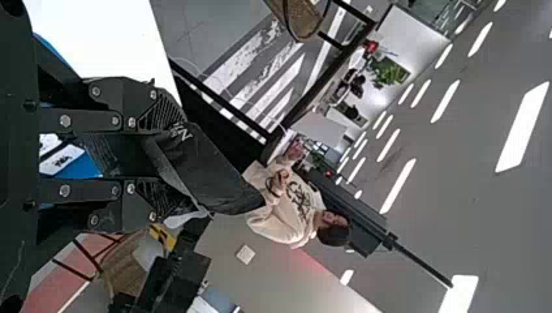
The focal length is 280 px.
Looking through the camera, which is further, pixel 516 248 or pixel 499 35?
pixel 499 35

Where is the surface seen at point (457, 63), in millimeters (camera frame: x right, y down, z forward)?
(4379, -2228, 6748)

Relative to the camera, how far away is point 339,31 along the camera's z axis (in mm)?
5771

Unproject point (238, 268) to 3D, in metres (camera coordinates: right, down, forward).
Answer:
(-0.326, 0.981, 2.448)

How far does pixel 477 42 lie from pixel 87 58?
831.3cm

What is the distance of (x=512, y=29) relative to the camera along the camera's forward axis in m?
5.25

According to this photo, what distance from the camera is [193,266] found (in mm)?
255

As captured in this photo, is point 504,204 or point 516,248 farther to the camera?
point 504,204

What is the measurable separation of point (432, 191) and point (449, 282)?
7.182 ft

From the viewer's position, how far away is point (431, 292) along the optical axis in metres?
2.40

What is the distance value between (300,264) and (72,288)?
2059 mm

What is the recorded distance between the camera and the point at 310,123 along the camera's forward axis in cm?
149.7

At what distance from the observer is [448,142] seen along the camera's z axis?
422.8 cm

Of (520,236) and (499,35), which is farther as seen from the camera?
(499,35)

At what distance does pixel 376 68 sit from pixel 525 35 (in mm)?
4786

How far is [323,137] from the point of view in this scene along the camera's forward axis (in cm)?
139.5

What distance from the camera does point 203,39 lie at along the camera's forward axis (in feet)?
6.69
